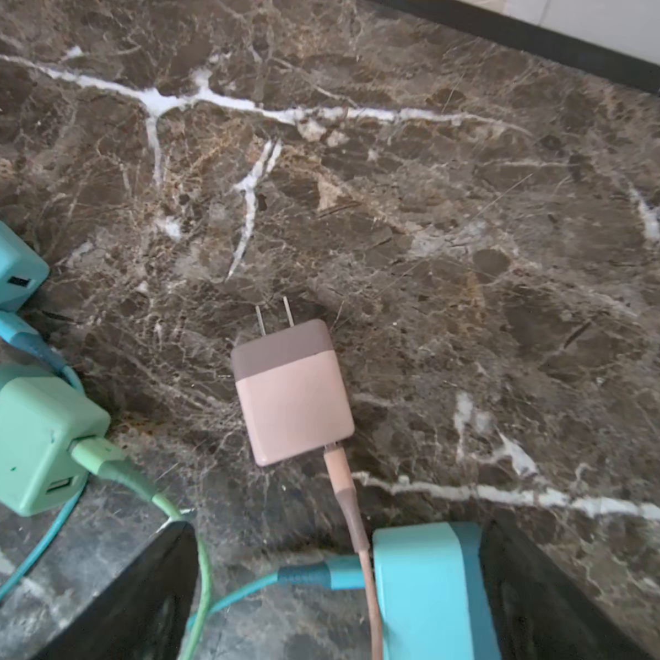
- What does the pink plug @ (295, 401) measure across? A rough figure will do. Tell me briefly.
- roughly 4 cm
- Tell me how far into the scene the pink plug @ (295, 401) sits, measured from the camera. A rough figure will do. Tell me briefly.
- It's about 15 cm away.
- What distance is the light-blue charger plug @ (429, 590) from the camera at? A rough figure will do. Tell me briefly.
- Around 13 cm.
